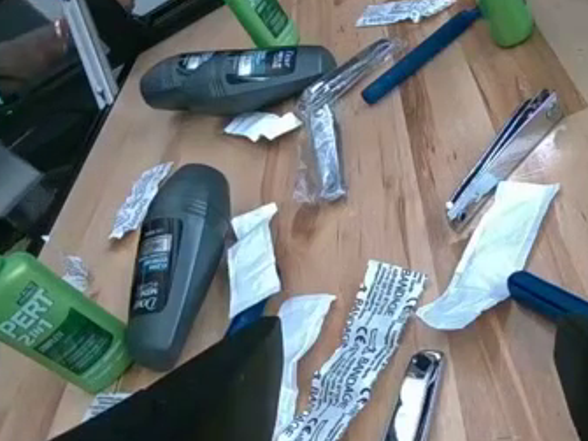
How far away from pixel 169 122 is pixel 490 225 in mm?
353

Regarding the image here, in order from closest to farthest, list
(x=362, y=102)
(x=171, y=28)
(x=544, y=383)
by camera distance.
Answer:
(x=544, y=383) → (x=362, y=102) → (x=171, y=28)

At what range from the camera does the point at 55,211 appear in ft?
1.702

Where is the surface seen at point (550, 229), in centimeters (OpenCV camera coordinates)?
(10.2, 0.3, 21.6)

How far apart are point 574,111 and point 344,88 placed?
16.4 centimetres

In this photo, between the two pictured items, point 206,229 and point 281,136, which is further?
point 281,136

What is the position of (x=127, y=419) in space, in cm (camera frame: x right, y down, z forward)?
(-1.9, 2.3, 6.8)

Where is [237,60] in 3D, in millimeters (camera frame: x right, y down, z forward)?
(-38, -113, 417)

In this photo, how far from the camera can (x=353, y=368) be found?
8.77 inches

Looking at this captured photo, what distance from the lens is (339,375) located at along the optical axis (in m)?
0.224

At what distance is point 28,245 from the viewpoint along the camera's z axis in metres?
0.499

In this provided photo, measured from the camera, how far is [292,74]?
15.74 inches

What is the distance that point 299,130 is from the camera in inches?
15.03

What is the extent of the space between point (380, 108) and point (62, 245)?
10.68 inches

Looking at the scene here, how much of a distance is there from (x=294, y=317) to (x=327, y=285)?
0.021m

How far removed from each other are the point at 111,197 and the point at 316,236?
9.32 inches

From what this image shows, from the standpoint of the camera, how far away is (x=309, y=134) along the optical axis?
13.72 inches

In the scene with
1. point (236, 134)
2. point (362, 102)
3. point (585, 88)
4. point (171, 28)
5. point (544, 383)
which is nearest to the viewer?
point (544, 383)

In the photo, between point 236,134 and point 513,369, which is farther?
point 236,134

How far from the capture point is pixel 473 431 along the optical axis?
18.0 centimetres

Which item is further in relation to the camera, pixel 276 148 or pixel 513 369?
pixel 276 148

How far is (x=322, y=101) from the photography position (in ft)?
1.230

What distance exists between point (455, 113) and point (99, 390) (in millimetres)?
238
